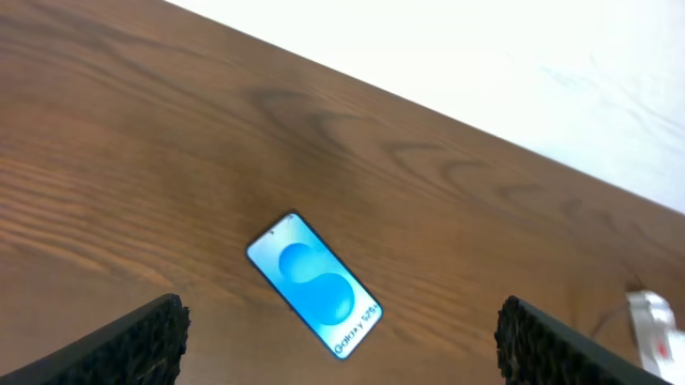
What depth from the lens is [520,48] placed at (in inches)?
17.14

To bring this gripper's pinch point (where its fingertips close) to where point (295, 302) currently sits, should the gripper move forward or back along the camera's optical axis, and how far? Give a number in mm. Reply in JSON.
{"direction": "forward", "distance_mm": 272}

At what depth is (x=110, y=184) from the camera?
0.350 metres

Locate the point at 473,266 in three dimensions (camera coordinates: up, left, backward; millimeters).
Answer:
(-101, -174, -472)

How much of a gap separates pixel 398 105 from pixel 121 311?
0.435m

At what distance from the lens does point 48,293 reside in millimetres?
300

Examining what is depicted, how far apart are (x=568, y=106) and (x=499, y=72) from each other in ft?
0.421

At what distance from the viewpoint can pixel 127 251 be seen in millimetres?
333

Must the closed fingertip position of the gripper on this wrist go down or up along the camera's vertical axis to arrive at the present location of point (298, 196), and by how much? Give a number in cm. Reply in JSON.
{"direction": "up", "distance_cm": 3.0}

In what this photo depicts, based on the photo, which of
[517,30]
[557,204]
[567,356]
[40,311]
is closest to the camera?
[567,356]

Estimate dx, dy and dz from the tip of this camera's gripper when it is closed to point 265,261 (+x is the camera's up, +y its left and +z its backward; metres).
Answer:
(-0.039, 0.084, -0.275)

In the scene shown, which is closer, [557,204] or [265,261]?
[265,261]

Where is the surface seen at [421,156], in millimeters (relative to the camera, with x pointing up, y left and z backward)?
(53, -111, -511)

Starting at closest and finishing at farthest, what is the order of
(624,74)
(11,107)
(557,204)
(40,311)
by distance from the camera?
(40,311) → (11,107) → (624,74) → (557,204)

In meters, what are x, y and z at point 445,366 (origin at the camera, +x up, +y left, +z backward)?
(-0.203, -0.117, -0.404)

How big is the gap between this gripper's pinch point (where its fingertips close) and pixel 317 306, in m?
0.293

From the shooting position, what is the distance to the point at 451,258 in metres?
0.464

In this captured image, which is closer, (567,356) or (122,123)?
(567,356)

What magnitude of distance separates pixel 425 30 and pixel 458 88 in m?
0.111

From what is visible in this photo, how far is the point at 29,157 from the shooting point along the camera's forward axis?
0.333 m

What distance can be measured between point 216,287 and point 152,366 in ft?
0.935

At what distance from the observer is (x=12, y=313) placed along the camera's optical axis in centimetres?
28.7

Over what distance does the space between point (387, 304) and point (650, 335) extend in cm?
40.6

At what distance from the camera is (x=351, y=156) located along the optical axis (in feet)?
1.534

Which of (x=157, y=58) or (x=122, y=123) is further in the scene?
(x=157, y=58)

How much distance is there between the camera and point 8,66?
35.7 centimetres

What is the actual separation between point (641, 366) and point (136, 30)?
2.749 feet
